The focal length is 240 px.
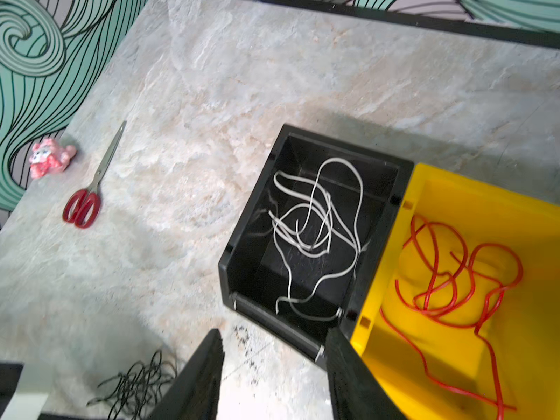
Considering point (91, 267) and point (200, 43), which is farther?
point (200, 43)

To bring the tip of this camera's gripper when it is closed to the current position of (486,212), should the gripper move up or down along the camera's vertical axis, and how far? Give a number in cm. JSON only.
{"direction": "up", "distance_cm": 4.7}

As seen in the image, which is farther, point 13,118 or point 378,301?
point 13,118

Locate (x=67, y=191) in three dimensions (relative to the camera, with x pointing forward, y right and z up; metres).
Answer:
(0.385, -0.358, 0.029)

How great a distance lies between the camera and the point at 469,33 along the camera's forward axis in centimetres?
29.7

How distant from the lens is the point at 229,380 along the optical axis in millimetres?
258

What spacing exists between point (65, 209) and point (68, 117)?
231 millimetres

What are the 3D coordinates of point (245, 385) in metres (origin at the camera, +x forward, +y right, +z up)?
(0.253, -0.037, -0.175)

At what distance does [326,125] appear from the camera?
1.003ft

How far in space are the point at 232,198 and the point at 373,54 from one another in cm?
26.0

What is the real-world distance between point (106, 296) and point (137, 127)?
0.816ft

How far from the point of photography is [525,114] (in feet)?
0.839

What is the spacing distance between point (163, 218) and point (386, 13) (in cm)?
42.2

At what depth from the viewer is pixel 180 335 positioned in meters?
0.282

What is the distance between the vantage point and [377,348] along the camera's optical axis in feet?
0.756

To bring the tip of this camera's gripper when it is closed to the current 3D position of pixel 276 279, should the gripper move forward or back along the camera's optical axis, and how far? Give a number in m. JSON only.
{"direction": "forward", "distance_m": 0.173}

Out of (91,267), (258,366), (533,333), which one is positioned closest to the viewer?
(533,333)

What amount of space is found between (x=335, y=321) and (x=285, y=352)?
6.2 centimetres

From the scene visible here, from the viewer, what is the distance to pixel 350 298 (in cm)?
18.0

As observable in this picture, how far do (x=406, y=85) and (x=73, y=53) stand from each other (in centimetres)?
59.2

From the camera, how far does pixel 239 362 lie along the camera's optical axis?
260 millimetres

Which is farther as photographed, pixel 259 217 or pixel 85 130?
pixel 85 130

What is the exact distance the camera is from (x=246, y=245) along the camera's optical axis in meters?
0.229

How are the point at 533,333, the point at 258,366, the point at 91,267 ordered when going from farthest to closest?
the point at 91,267 > the point at 258,366 > the point at 533,333

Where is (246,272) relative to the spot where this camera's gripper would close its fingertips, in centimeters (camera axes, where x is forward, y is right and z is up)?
(15.8, -3.2, -1.3)

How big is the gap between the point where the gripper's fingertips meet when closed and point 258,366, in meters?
0.193

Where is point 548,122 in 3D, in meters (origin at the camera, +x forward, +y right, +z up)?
(0.249, 0.275, 0.085)
